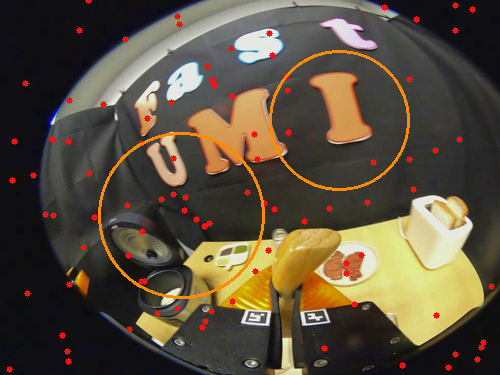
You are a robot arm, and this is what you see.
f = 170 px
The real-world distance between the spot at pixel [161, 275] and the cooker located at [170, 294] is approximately 97 millimetres.
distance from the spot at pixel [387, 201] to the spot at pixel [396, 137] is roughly 305 millimetres
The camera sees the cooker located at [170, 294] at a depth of 432 millimetres.
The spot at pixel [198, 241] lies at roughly 982 millimetres from the camera.
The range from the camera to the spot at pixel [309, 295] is 82 millimetres.
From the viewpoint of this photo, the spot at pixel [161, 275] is 435 millimetres away.
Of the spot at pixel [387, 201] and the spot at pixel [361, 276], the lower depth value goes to the spot at pixel [361, 276].
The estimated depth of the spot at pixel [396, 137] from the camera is 410 millimetres.
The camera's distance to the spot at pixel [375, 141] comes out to 454 millimetres.
